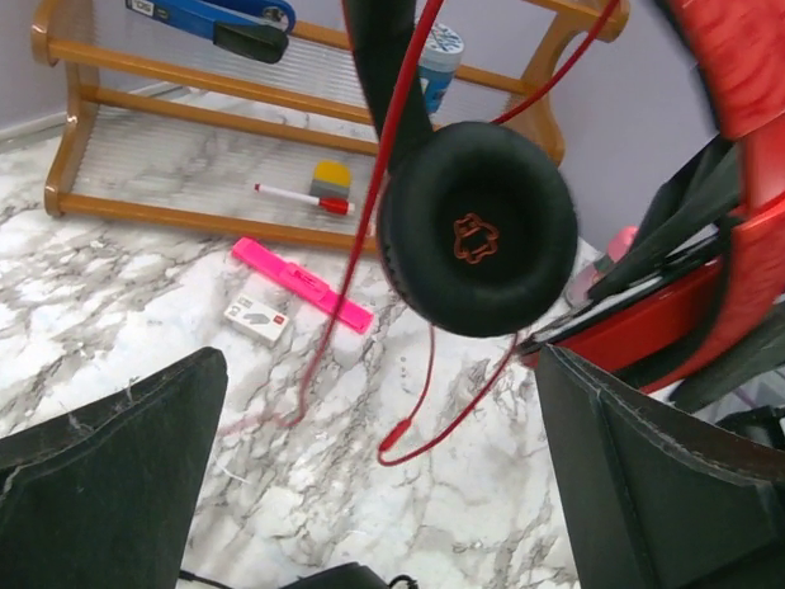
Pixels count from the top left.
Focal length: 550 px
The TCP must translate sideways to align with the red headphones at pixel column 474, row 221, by 3.4 centimeters right.
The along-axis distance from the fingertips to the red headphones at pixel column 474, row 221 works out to 8.6 centimeters.
